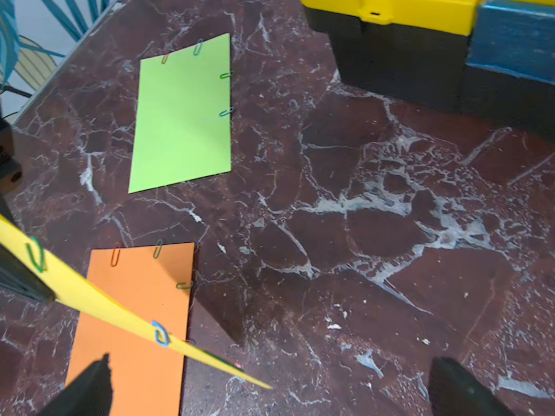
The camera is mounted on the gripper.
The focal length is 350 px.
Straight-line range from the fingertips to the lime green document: 419mm.
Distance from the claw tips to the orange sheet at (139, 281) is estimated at 356mm.
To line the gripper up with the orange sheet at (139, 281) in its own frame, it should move 153mm left and 199mm down.
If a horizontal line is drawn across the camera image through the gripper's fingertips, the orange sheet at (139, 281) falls above it.
